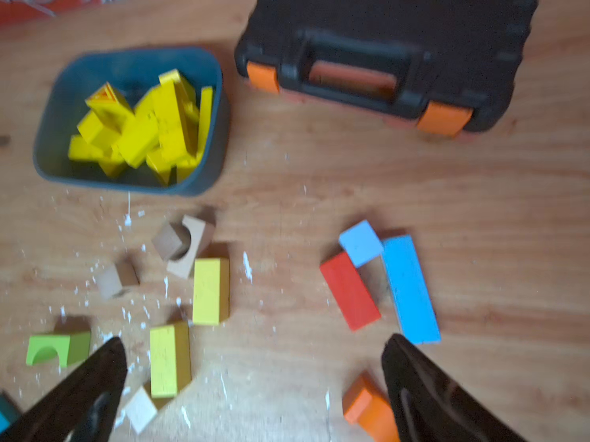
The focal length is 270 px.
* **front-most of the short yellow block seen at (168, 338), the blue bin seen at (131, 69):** the short yellow block
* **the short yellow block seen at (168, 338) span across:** 4 cm
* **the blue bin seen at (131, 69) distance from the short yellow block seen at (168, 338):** 32 cm
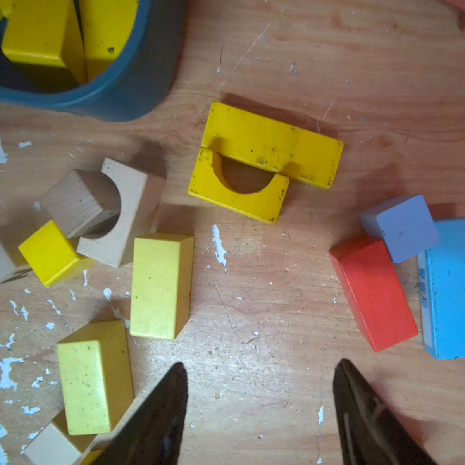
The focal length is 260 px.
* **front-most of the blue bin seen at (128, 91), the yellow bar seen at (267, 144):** the blue bin
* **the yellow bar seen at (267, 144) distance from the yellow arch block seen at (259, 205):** 4 cm
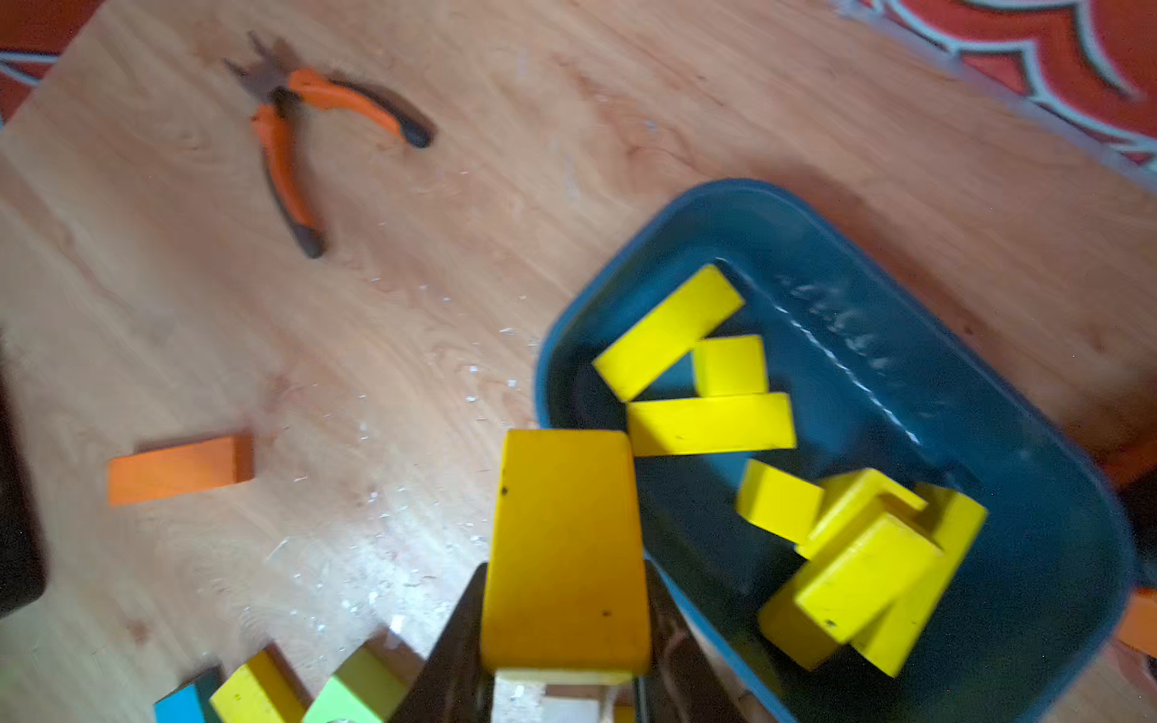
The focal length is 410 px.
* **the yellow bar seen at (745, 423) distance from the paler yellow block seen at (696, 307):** 7 cm
